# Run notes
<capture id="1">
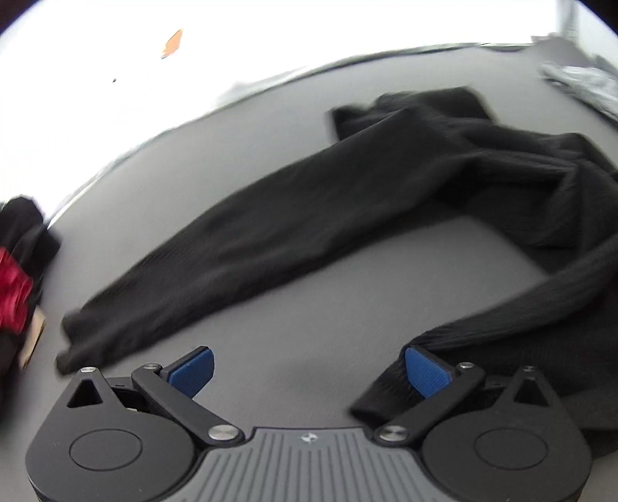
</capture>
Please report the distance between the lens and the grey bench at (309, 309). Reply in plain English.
The distance from the camera to the grey bench at (309, 309) is 0.192 metres.
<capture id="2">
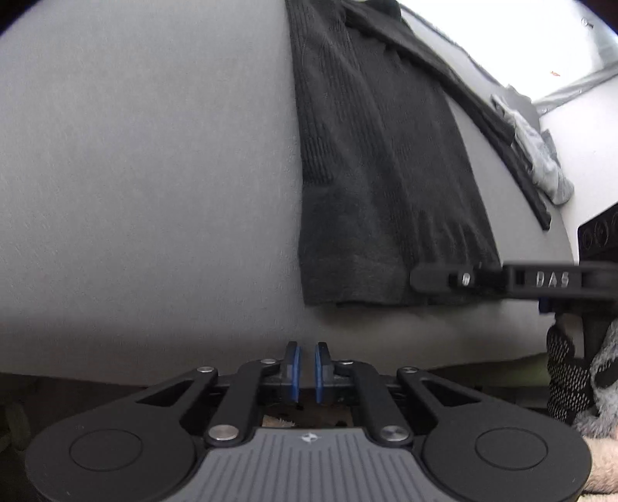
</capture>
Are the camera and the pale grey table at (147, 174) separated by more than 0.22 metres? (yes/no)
no
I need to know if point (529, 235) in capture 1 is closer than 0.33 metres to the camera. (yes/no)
yes
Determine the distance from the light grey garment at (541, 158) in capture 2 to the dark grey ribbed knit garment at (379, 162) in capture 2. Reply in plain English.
The segment joining the light grey garment at (541, 158) in capture 2 and the dark grey ribbed knit garment at (379, 162) in capture 2 has a length of 0.581 metres.
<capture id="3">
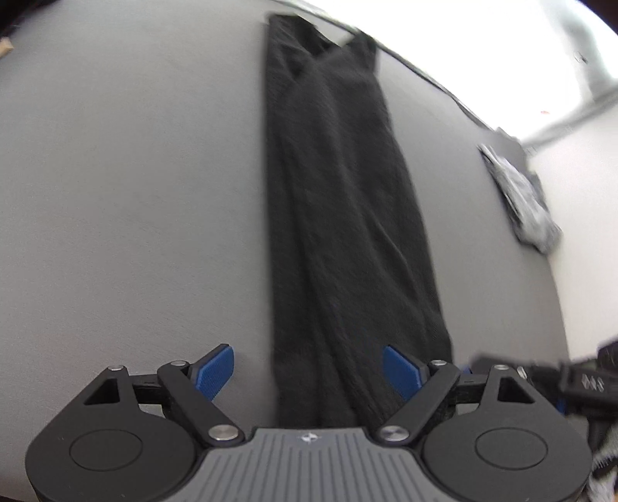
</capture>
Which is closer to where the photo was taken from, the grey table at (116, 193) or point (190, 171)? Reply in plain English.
Depth-wise, of the grey table at (116, 193) and point (190, 171), the nearer is the grey table at (116, 193).
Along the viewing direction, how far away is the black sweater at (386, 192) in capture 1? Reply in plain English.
The depth of the black sweater at (386, 192) in capture 1 is 0.201 metres.
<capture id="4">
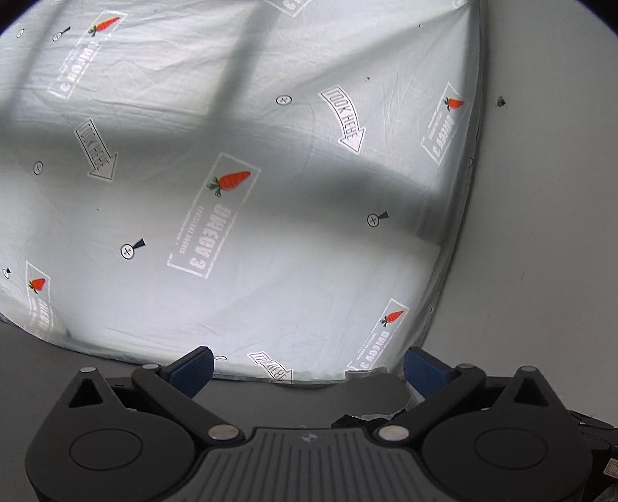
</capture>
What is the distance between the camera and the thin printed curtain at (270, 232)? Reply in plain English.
Relative to the camera, the thin printed curtain at (270, 232) sits at a depth of 0.532 metres.
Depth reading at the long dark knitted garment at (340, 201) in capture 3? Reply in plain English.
The long dark knitted garment at (340, 201) in capture 3 lies at roughly 0.222 metres from the camera.
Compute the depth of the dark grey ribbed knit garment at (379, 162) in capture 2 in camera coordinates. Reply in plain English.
The depth at the dark grey ribbed knit garment at (379, 162) in capture 2 is 0.203 metres.
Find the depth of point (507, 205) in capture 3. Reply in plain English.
Point (507, 205) in capture 3 has a depth from the camera of 0.523 metres.
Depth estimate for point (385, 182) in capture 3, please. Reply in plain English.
Looking through the camera, point (385, 182) in capture 3 is about 0.279 metres away.
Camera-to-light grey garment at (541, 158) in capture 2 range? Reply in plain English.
The range from the camera to the light grey garment at (541, 158) in capture 2 is 0.459 metres.
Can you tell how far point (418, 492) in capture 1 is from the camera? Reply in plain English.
Point (418, 492) in capture 1 has a depth from the camera of 0.041 metres.
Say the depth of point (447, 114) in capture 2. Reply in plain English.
The camera sees point (447, 114) in capture 2 at a depth of 0.309 metres.
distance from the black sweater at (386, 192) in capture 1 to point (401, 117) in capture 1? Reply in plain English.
The distance from the black sweater at (386, 192) in capture 1 to point (401, 117) in capture 1 is 0.070 metres.
